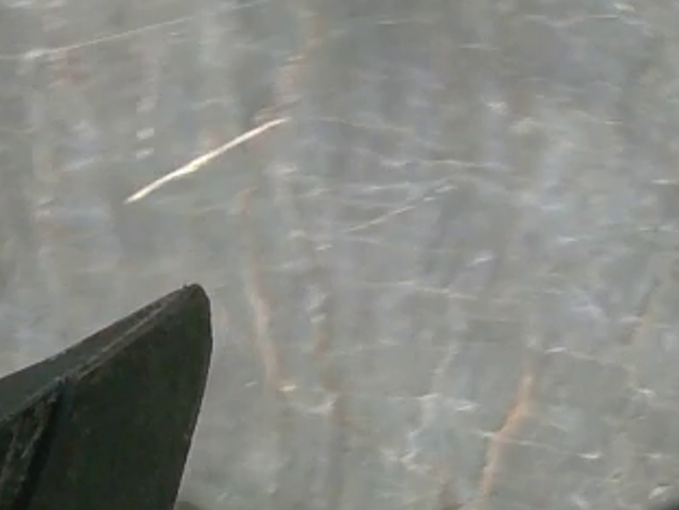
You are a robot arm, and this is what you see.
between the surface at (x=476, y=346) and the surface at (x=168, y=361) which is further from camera surface at (x=476, y=346)
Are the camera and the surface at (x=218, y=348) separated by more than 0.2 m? Yes
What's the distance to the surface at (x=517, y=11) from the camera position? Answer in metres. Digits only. 0.236
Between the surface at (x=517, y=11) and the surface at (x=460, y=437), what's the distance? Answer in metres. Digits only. 0.152
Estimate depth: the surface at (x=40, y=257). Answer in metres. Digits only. 0.331
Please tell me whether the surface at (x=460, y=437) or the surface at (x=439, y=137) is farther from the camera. surface at (x=460, y=437)
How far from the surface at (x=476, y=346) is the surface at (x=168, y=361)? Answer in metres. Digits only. 0.171
